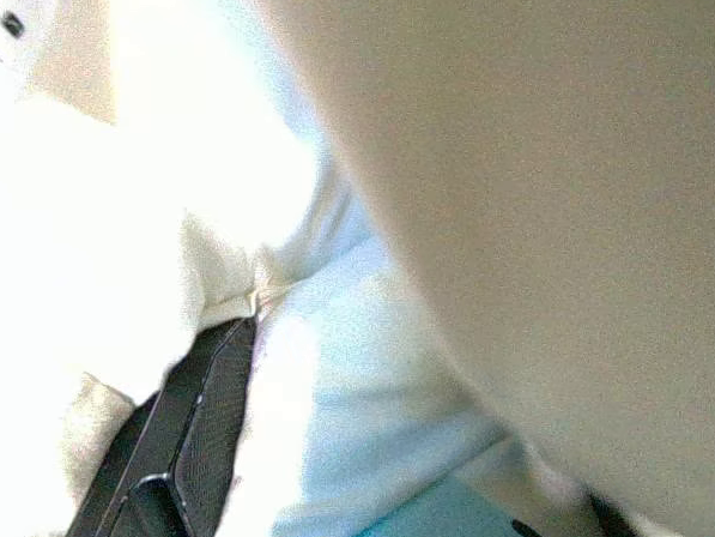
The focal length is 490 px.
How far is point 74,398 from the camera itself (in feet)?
0.225

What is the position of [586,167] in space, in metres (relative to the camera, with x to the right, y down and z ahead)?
(0.041, -0.018, 0.087)

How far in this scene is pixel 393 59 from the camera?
92 mm

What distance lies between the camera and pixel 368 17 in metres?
0.091

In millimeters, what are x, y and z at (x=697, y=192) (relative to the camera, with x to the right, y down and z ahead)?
(56, -13, 80)

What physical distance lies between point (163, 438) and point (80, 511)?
1.2 centimetres

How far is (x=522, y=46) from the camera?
0.083 metres

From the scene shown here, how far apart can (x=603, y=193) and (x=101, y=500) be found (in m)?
0.090

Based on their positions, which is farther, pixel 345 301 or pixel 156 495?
pixel 345 301

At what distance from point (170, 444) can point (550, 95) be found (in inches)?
3.22

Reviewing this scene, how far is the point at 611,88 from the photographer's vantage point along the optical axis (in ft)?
0.265

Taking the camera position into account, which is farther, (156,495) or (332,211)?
(332,211)

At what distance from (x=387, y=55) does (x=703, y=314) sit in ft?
0.241

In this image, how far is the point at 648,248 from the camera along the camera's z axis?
8.6 centimetres

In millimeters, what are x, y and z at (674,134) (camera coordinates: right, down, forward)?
(52, -22, 79)

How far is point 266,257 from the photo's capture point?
95 millimetres

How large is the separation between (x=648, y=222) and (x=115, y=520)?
9.3 centimetres

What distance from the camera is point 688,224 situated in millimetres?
83

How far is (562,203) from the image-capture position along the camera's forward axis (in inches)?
3.56
